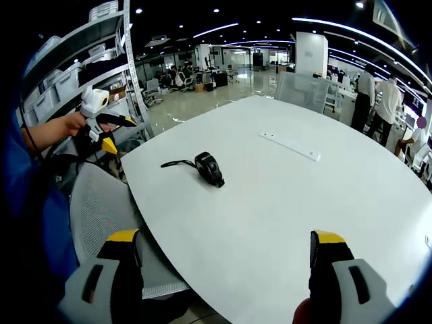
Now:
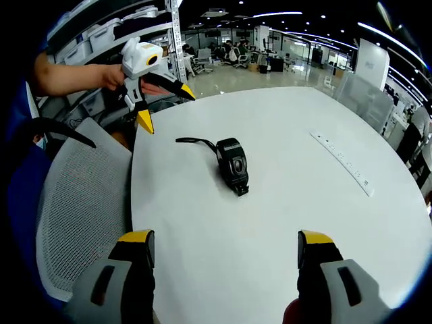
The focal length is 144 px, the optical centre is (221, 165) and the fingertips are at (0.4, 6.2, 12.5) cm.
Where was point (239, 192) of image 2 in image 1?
[218, 185]
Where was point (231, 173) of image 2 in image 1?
[210, 173]
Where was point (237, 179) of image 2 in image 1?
[215, 176]
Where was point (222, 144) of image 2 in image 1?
[199, 157]
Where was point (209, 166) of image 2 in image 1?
[193, 176]
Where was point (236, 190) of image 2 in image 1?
[216, 184]
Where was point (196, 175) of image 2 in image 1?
[184, 184]
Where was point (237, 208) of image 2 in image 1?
[220, 196]
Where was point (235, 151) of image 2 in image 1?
[208, 159]
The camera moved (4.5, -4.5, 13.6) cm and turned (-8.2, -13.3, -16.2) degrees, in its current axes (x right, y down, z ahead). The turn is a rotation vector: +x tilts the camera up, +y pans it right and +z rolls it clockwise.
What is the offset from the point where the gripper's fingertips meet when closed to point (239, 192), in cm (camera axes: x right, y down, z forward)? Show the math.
Match in image 1: (218, 185)
Lens distortion: small
Corrected for the turn = (218, 185) rotated by (8.2, 13.3, 16.2) degrees = (249, 168)
Shift in y = 168 - 192 = -24 px
Pixels from centre = 168 - 165 = 3 px
Depth = (focal length * move down - pixels from centre * move ahead) / shift = (144 * (-4.5) - 3 * 13.6) / (-24) = (-648 - 40.8) / (-24) = -688.8 / (-24) = 28.7 cm
Right of the camera = (x - centre x) * depth / focal length = (239 - 221) * 28.7 / 144 = 3.6 cm
Down from the camera = (y - centre y) * depth / focal length = (192 - 165) * 28.7 / 144 = 5.4 cm
From the fingertips = (right, down, depth) - fingertips = (3.6, 5.4, 28.7) - (0.4, 6.2, 12.5) = (3.2, -0.8, 16.2) cm
Would the fingertips close on that exact spot? no
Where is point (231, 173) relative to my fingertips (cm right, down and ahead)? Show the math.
Match in image 1: (210, 173)
Lens distortion: small
Corrected for the turn = (210, 173) rotated by (8.2, 13.3, 16.2) degrees = (244, 154)
Shift in y = 154 - 173 = -19 px
Pixels from centre = 154 - 165 = -11 px
Depth = (focal length * move down - pixels from centre * move ahead) / shift = (144 * (-4.5) - (-11) * 13.6) / (-19) = (-648 - (-149.6)) / (-19) = -498.4 / (-19) = 26.2 cm
Right of the camera = (x - centre x) * depth / focal length = (231 - 221) * 26.2 / 144 = 1.8 cm
Down from the camera = (y - centre y) * depth / focal length = (173 - 165) * 26.2 / 144 = 1.5 cm
From the fingertips = (right, down, depth) - fingertips = (1.8, 1.5, 26.2) - (0.4, 6.2, 12.5) = (1.4, -4.7, 13.7) cm
Would the fingertips close on that exact spot? no
